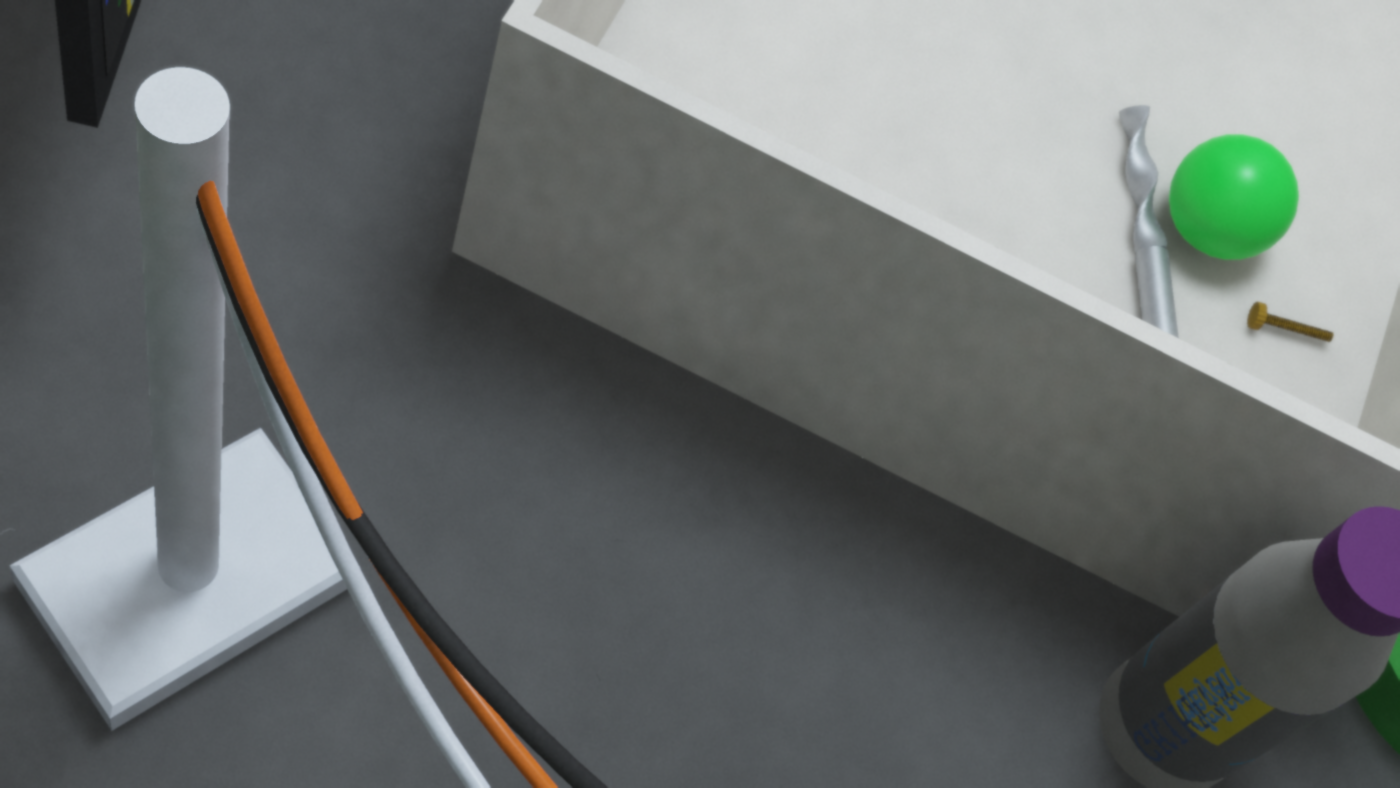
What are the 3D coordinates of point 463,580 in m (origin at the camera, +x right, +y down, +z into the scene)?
(-0.069, 0.054, 0.582)

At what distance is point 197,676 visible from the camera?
54.8 centimetres

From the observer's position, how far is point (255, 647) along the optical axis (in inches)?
22.02

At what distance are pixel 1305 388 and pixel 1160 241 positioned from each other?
0.07 metres

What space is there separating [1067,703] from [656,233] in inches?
7.49

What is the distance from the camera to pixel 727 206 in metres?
0.55

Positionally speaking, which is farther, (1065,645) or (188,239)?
(1065,645)

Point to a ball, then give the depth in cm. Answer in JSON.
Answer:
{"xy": [1234, 196], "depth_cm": 65.9}

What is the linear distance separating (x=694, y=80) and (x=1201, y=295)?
0.19 meters

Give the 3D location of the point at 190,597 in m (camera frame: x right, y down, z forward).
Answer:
(-0.140, 0.056, 0.546)

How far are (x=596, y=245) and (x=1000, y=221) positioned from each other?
15.9 centimetres

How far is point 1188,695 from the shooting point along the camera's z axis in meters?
0.56

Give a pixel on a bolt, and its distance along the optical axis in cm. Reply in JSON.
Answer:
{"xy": [1264, 317], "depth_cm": 67.5}

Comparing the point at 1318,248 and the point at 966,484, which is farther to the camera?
the point at 1318,248

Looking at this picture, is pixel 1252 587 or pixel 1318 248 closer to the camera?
pixel 1252 587

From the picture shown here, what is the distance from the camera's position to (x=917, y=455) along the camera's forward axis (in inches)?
24.23

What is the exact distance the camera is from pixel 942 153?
0.69 m

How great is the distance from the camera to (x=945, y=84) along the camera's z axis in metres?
0.70

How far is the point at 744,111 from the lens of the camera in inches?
26.65
